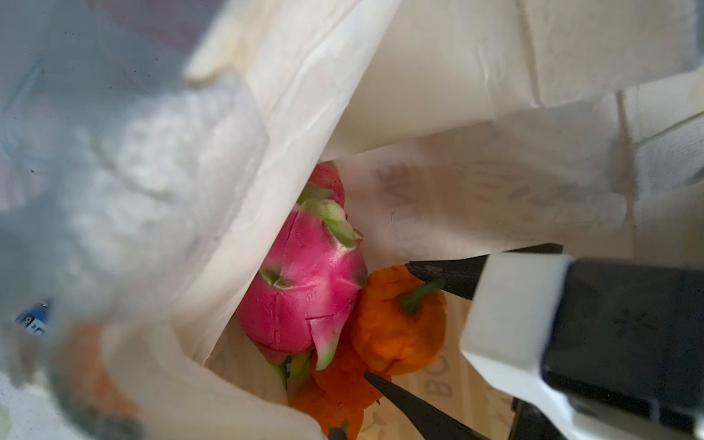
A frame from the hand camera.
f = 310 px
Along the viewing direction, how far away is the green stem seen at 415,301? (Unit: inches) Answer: It's about 7.0 inches away.
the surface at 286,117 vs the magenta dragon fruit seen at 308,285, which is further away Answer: The magenta dragon fruit seen at 308,285 is deeper.
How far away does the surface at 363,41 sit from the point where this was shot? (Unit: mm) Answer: Roughly 82 millimetres.
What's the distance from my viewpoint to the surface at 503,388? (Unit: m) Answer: The camera is 0.083 metres from the surface at 503,388.
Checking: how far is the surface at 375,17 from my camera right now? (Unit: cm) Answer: Roughly 8.1 centimetres from the viewpoint.
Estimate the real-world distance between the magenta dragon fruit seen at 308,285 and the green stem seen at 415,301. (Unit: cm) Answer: ~6.2 centimetres
